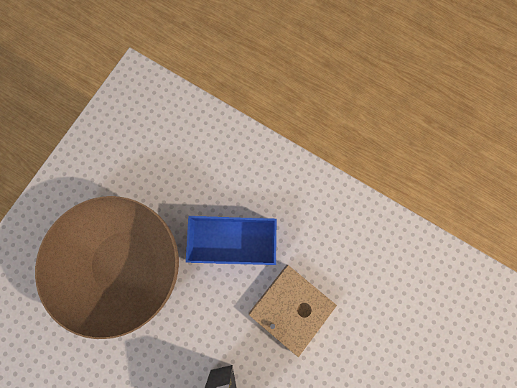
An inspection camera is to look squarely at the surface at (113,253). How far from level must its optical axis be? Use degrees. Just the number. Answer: 90
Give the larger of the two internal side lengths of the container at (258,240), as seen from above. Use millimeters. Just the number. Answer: 117
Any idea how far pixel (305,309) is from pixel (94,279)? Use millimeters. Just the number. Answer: 305
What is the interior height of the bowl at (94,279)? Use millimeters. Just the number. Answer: 63
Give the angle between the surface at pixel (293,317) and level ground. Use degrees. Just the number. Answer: 0
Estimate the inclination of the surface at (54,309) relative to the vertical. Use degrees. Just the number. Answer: 6
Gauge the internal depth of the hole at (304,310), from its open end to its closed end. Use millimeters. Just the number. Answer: 13
